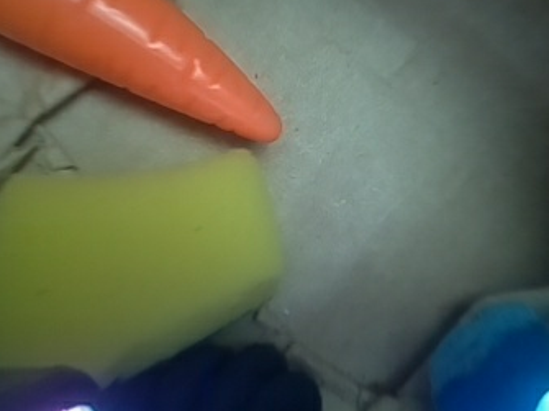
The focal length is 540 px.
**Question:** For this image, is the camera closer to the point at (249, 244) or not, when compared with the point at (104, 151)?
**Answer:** yes

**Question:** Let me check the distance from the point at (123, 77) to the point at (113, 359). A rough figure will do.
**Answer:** 51 mm

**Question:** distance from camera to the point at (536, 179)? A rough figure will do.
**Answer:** 134 mm

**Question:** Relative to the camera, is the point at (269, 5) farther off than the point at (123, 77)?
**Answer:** yes

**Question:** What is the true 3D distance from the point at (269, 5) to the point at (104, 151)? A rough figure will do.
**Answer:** 50 mm

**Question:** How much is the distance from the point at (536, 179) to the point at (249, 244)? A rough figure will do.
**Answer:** 82 mm

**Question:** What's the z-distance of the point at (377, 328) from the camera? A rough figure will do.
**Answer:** 130 mm

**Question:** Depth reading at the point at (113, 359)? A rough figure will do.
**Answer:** 91 mm

